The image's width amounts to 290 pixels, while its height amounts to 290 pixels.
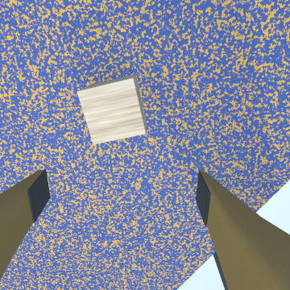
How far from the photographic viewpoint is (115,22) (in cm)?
24.3

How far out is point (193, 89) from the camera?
10.51 inches

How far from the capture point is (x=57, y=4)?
237 mm

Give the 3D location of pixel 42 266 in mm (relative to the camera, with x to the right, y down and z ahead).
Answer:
(-157, 185, 358)

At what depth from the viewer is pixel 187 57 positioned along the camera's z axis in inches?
10.05

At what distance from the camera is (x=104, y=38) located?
248mm

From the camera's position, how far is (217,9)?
240 mm

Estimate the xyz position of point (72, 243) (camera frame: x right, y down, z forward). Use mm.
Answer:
(-105, 143, 343)

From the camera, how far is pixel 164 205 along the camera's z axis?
1.048 feet

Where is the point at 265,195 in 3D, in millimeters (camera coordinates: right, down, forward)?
(153, 64, 313)

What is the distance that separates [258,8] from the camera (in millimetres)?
240

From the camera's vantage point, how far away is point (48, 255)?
1.149 feet
